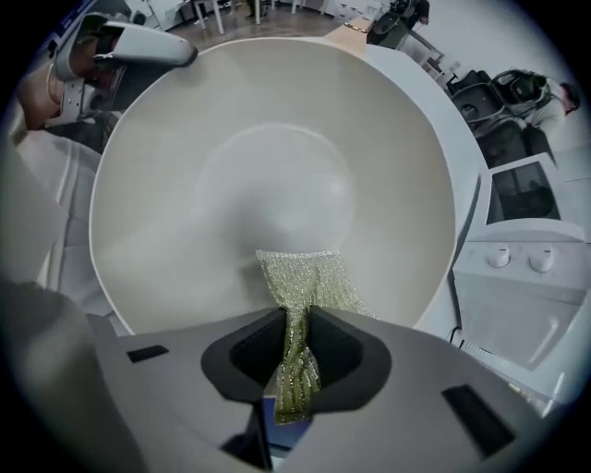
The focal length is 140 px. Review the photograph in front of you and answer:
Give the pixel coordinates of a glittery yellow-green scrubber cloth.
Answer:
(300, 283)

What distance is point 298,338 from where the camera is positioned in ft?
0.31

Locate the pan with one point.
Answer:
(231, 166)
